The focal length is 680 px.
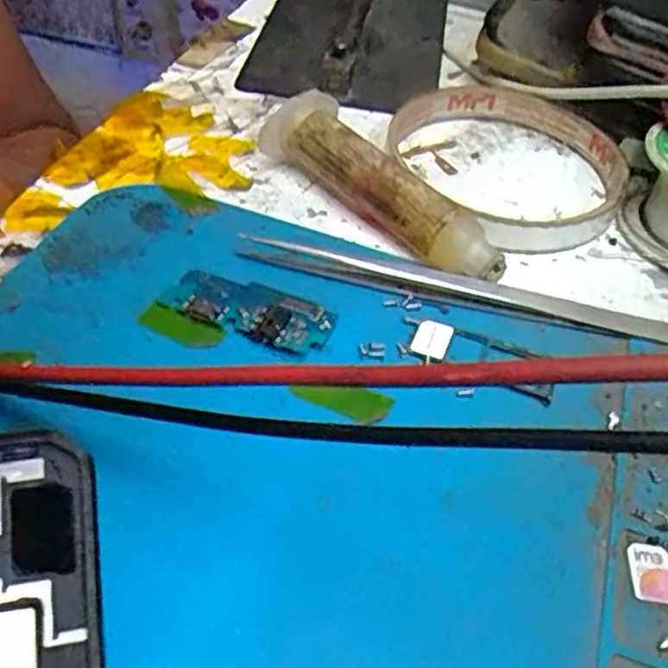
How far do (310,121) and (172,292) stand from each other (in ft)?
0.248

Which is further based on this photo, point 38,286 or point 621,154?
point 621,154

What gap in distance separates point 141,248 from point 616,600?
152 mm

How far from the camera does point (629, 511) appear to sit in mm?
153

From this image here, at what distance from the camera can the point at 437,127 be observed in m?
0.264

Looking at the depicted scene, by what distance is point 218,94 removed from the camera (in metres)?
0.269

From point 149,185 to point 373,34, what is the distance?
148 millimetres

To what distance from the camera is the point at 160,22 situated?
39.94 inches

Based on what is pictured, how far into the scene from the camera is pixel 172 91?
0.269 m

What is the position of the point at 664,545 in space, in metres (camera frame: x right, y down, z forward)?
(0.071, 0.045, 0.148)

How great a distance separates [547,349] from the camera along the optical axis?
0.183 m

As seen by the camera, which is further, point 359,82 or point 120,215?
point 359,82

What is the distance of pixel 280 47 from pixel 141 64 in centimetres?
140.5

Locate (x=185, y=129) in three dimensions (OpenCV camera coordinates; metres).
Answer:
(-0.054, -0.075, 0.249)

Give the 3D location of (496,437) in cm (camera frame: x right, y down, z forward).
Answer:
(2.6, 1.7, 10.9)

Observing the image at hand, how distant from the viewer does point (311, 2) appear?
33.1cm

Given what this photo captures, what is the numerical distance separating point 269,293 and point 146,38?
152.9 centimetres

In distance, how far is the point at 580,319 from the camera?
191 mm

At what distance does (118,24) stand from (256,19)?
4.571 feet

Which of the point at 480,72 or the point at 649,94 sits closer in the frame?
the point at 649,94

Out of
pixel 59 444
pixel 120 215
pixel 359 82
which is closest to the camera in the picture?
pixel 59 444

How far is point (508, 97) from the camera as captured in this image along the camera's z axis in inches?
10.58

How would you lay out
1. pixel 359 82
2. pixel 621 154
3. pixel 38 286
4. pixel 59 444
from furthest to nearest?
pixel 359 82
pixel 621 154
pixel 38 286
pixel 59 444
